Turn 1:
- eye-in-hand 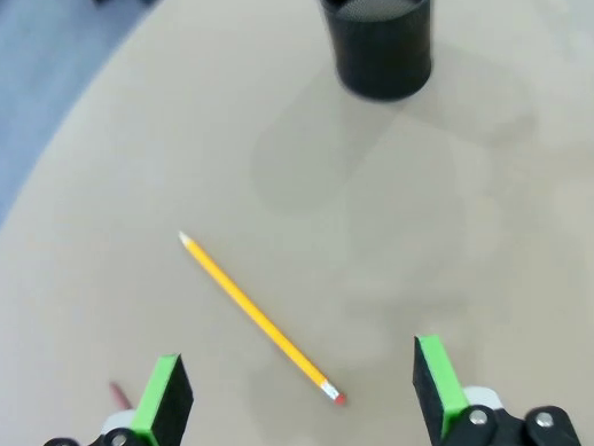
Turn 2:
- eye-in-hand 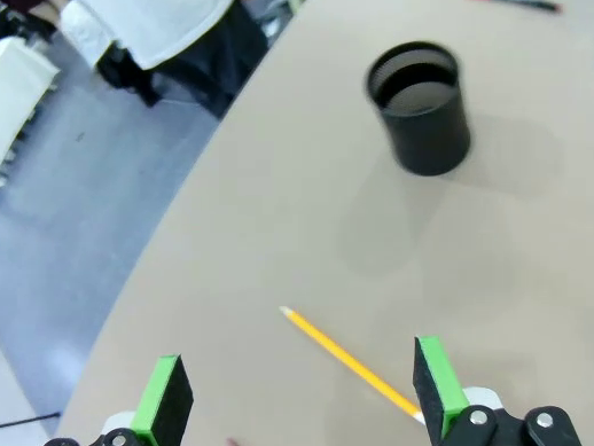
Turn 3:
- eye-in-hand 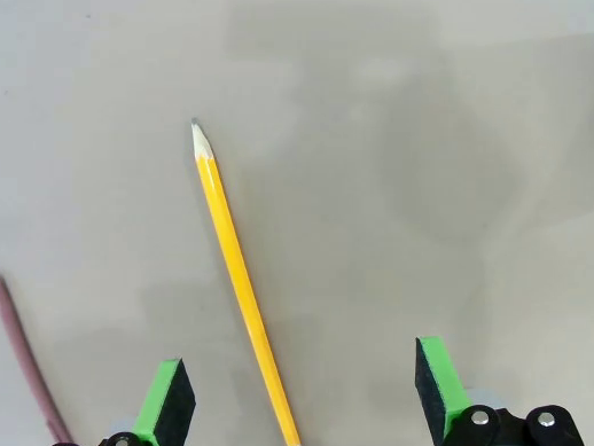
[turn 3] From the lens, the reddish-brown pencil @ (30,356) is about 203 mm away.
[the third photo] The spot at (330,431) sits 205 mm from the camera.
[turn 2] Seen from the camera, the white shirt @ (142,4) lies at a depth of 820 mm.
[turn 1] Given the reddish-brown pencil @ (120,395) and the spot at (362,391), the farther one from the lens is the reddish-brown pencil @ (120,395).
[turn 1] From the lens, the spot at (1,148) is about 1909 mm away.
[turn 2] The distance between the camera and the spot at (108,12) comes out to 835 mm.
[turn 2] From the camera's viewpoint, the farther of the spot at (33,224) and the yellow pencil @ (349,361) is the spot at (33,224).
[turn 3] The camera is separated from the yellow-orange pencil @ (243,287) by 177 mm.
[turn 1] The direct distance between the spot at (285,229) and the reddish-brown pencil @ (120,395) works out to 202 mm.
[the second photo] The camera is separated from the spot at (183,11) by 852 mm.
